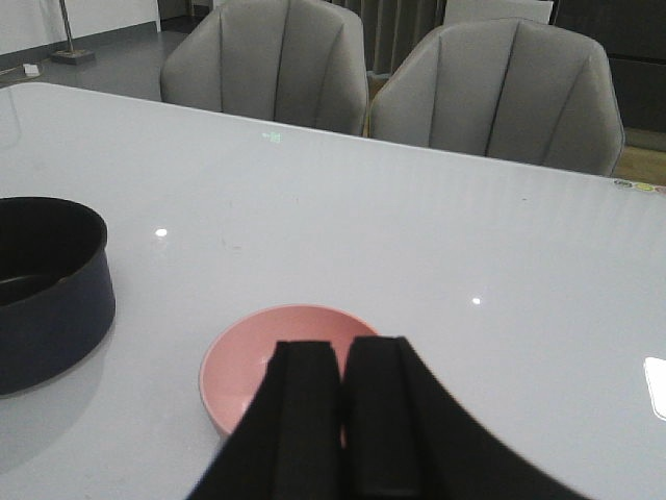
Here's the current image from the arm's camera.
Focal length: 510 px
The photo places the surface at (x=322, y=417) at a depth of 84 mm.
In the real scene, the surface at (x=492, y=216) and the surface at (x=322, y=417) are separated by 628 mm, point to point.
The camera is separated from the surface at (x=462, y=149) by 1097 mm.
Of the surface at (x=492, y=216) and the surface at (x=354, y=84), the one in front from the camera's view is the surface at (x=492, y=216).
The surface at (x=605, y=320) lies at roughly 503 mm from the camera.
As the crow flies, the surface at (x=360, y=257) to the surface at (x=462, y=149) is 617 mm.
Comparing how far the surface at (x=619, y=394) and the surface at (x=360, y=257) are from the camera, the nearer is the surface at (x=619, y=394).
